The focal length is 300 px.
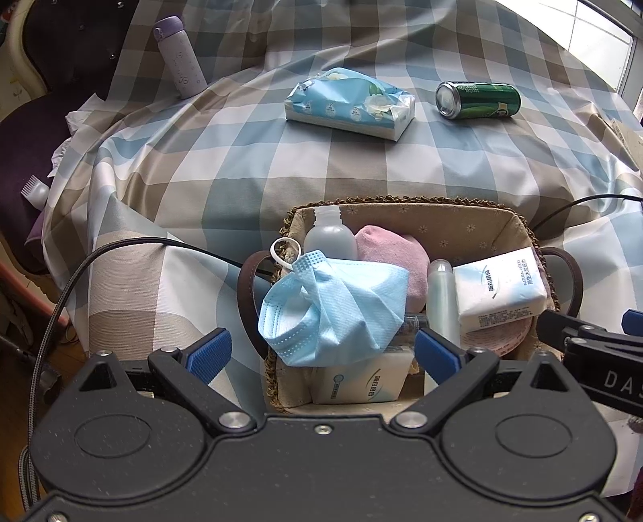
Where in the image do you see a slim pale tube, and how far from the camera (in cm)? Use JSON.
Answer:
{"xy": [440, 297], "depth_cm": 23.9}

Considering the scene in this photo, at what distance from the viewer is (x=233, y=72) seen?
0.534 meters

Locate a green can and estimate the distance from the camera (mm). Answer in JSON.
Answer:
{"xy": [478, 100], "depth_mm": 325}

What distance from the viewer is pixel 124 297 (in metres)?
0.159

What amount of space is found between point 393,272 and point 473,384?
5.56 inches

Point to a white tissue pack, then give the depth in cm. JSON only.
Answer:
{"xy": [500, 287], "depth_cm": 20.1}

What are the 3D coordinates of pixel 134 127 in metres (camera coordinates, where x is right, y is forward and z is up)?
(-0.344, 0.426, 0.245)

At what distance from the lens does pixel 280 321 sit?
0.187 metres

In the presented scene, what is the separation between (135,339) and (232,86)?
1.633ft

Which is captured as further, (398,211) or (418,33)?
(418,33)

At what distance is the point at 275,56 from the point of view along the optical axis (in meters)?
0.523

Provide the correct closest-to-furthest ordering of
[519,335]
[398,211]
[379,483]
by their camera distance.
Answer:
[379,483] → [519,335] → [398,211]

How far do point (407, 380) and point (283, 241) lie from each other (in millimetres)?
157

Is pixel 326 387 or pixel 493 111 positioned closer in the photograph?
pixel 326 387

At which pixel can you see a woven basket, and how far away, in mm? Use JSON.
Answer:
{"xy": [410, 200], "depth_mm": 260}

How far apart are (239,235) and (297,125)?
0.561 ft

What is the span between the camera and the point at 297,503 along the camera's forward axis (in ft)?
0.120

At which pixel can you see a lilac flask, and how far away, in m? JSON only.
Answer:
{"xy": [181, 56], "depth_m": 0.432}

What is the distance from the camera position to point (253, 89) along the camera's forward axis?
17.40 inches

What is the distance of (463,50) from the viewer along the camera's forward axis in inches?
18.66

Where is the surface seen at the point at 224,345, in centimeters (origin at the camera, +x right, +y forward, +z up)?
(-4.3, 12.2, -3.6)

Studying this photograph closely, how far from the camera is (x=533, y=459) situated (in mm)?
38

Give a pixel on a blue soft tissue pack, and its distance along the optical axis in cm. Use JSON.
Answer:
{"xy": [350, 105], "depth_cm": 30.1}
